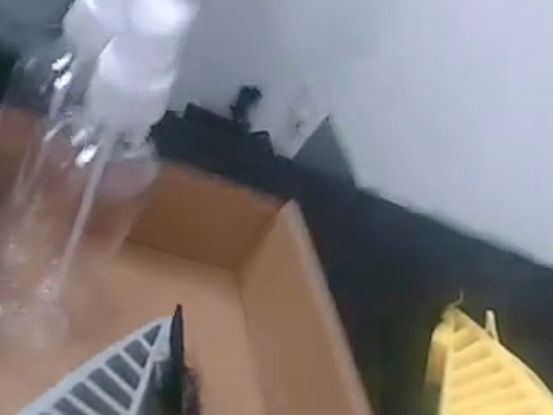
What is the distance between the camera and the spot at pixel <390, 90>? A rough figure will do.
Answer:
48 in
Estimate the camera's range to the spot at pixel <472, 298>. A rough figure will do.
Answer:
20 in
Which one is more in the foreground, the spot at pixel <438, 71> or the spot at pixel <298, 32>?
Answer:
the spot at pixel <438, 71>
